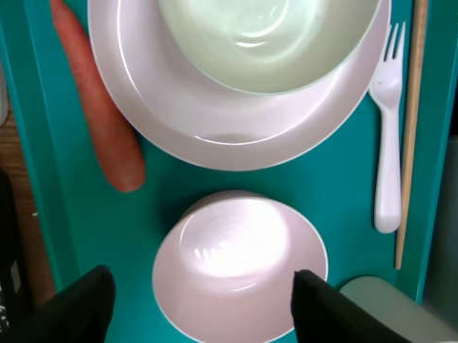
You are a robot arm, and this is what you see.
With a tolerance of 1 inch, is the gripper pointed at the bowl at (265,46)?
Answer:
no
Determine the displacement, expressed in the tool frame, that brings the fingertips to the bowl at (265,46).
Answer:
right: 4.2 cm, up: 5.7 cm, forward: 15.3 cm
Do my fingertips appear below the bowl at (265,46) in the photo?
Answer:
yes
